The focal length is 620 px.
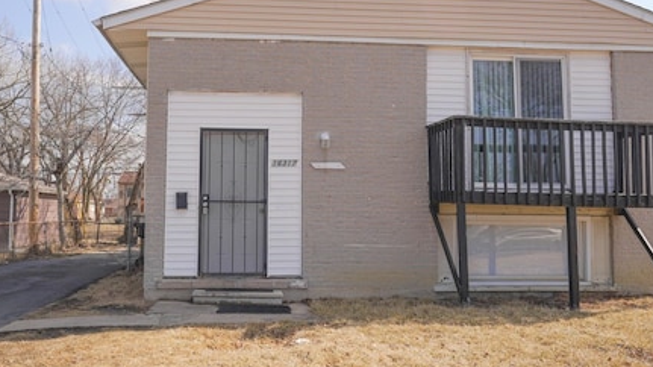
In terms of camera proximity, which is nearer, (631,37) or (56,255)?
(631,37)

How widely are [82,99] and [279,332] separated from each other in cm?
2312

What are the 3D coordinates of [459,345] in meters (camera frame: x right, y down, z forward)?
(1.21, 1.48, 5.88)

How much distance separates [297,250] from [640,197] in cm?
442

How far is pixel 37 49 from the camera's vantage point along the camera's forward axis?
56.7 ft

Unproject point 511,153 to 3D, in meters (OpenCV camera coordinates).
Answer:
(2.31, -0.38, 8.03)

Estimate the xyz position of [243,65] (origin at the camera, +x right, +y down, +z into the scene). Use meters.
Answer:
(-1.13, -1.59, 8.37)

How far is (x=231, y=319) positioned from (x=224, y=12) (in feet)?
13.5

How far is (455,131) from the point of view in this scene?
781cm

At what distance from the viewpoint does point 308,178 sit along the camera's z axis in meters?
8.46

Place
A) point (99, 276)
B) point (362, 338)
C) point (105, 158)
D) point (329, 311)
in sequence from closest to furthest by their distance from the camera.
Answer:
point (362, 338)
point (329, 311)
point (99, 276)
point (105, 158)

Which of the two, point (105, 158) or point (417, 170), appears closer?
point (417, 170)

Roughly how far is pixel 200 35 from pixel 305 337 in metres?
4.42

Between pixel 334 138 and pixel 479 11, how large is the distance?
2758 millimetres

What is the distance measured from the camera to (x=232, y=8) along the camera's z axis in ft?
27.4

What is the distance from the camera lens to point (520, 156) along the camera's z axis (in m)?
7.98

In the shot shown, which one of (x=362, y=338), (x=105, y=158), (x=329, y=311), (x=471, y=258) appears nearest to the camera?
(x=362, y=338)

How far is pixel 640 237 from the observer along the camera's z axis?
877 centimetres

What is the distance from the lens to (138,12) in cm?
815

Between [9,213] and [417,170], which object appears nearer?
[417,170]

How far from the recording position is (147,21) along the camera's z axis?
26.9ft

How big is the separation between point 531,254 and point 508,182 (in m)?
1.58

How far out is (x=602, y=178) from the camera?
324 inches
